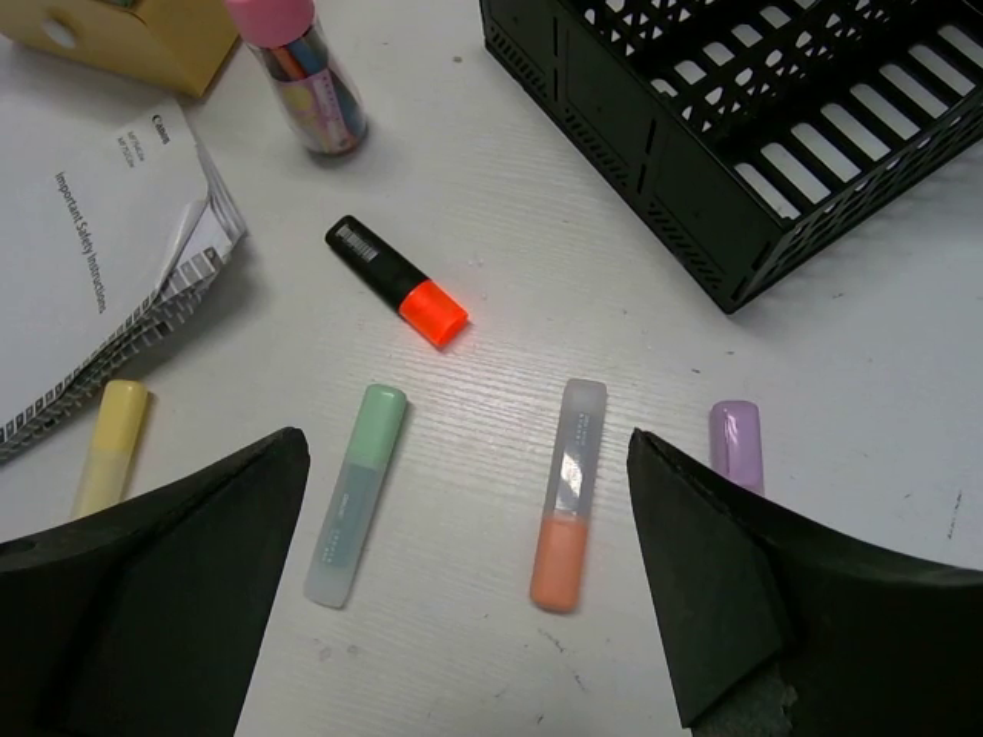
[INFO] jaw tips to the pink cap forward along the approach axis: 0.243 m
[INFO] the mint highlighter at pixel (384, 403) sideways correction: Left: 0.053 m
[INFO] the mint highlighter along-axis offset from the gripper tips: 0.115 m
